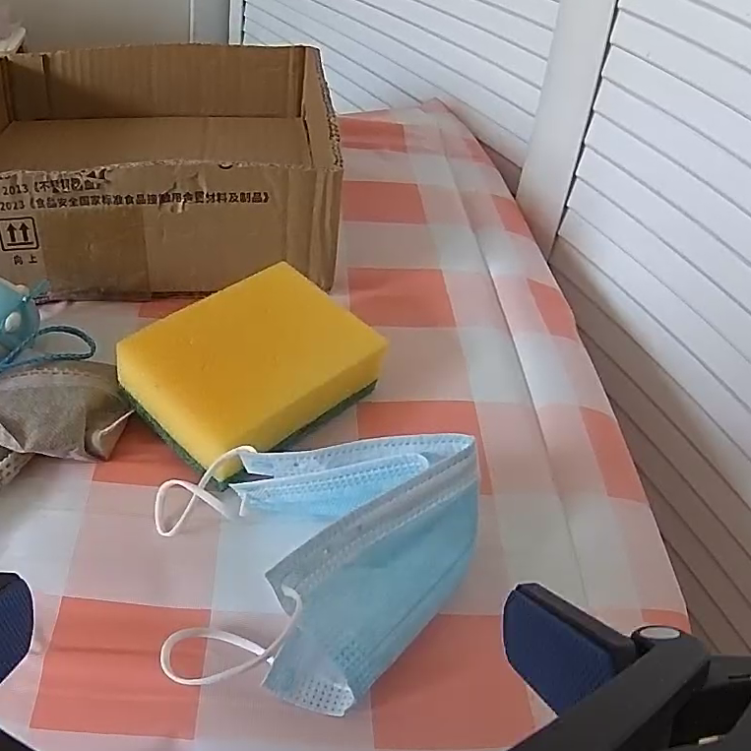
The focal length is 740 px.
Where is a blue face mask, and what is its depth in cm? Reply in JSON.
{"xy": [363, 586], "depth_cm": 22.9}
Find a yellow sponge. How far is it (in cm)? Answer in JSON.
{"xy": [259, 359], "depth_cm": 30.3}
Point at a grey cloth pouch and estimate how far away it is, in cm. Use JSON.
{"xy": [57, 408], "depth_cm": 29.8}
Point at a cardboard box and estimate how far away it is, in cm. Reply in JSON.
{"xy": [111, 173], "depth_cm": 33.3}
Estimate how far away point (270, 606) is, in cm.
26.1
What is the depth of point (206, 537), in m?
0.281
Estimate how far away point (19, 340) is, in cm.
32.7
